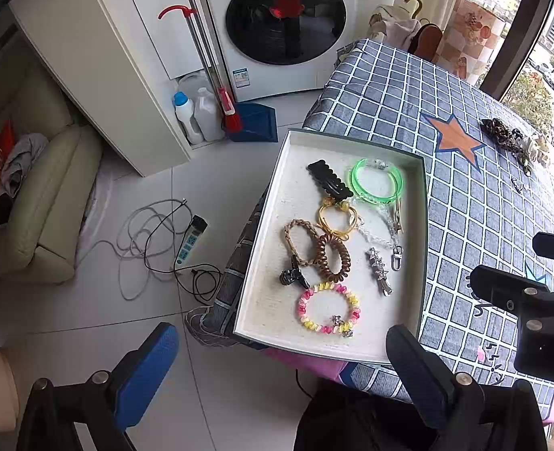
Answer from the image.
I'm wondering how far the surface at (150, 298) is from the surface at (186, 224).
13.3 inches.
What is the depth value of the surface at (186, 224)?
38.7 inches.
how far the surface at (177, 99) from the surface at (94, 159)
21.0 inches.
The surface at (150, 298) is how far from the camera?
34.4 inches.
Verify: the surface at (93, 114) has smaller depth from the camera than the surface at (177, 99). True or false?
True.
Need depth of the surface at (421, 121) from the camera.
15.6 inches.
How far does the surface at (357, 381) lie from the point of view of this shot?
9.8 inches.
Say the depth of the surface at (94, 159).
38.9 inches.
